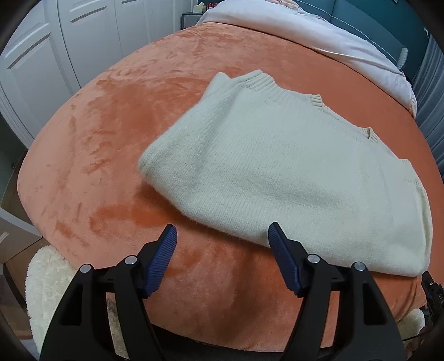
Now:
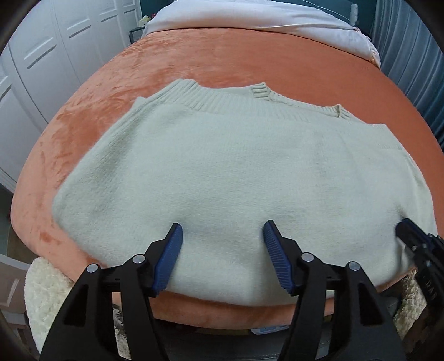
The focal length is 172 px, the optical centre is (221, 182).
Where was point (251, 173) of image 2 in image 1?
[332, 224]
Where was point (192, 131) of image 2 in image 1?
[284, 163]
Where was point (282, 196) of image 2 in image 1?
[349, 249]
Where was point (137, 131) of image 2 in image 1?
[223, 143]
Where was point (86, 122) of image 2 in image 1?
[137, 100]
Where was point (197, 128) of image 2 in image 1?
[289, 162]
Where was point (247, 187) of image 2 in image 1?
[329, 238]
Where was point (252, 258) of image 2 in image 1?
hidden
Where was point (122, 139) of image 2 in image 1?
[207, 147]
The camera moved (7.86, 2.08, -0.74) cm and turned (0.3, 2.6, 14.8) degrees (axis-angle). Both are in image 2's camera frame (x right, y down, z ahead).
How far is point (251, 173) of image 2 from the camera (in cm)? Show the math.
Same point in image 1: (332, 224)
Lens distortion: too large to triangulate
Estimated depth: about 14.3 cm
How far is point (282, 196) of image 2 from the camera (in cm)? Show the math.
Same point in image 1: (349, 249)
Lens distortion: too large to triangulate
Estimated depth: about 13.2 cm
